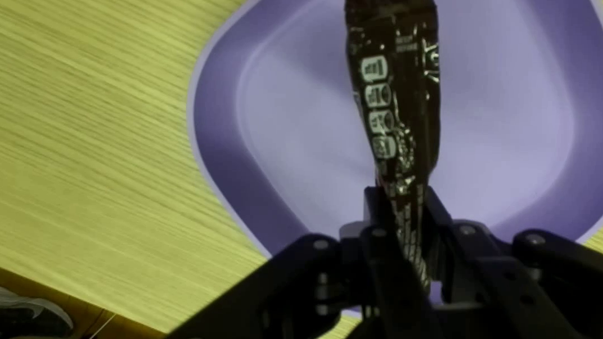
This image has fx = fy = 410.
So is the dark brown wrapped bar at x=397, y=85 further from the camera than 210 mm, would you say?
No
Which is farther out, the point at x=39, y=156 or the point at x=352, y=115? Reply in plain English.
The point at x=39, y=156 is the farther one.
dist the dark brown wrapped bar at x=397, y=85 to the point at x=300, y=201? No need to be exact. Reply in plain English.
Looks like 123 mm.
How far from the camera would you say the point at x=357, y=136 is? No need to be exact. Reply in plain English.
Around 216 mm.
Estimate the camera's range to the point at x=91, y=5. No need to be exact. Reply in plain English.
Looks like 205 mm.
Where along the depth axis is the point at x=277, y=220, counting from the camera? No need to be exact. Reply in plain English.
Looks like 229 mm.
What's the 3D distance the point at x=277, y=220 to the point at x=357, y=136? No need to be exact. Reply in plain English.
Straight line: 64 mm.
